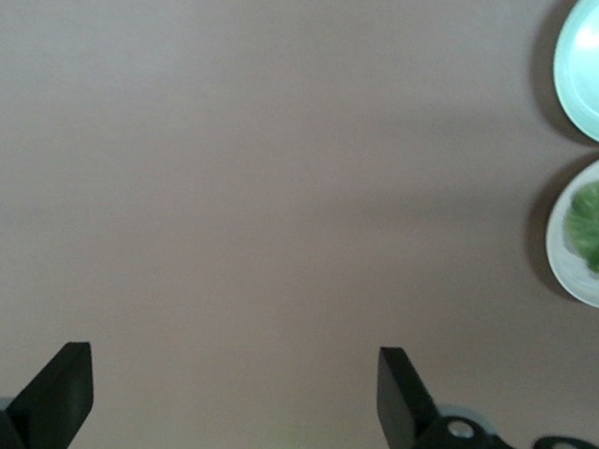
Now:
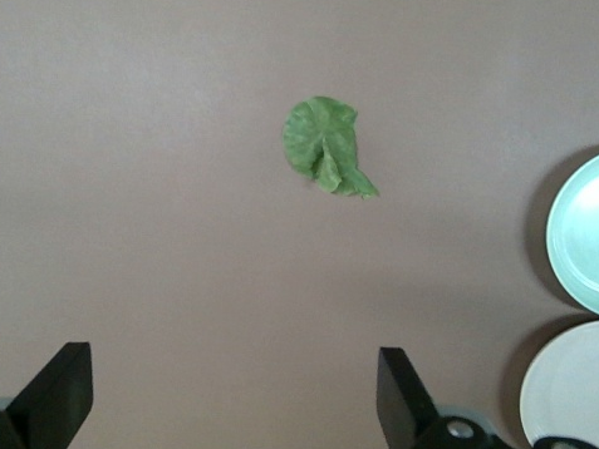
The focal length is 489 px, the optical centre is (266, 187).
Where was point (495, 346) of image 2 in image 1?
[516, 201]
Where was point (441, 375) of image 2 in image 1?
[467, 240]
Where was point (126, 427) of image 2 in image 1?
[172, 350]
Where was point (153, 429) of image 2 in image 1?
[199, 347]
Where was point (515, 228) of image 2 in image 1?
[520, 78]
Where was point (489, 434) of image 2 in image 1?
on the gripper
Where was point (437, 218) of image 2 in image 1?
[440, 84]
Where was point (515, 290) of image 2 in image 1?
[528, 141]
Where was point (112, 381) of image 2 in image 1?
[148, 312]
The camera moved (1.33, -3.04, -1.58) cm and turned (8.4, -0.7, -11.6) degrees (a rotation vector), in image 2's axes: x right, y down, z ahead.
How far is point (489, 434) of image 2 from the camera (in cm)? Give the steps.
Same point in image 1: it moves with the camera, so can't triangulate
Estimated depth ~ 10.4 cm
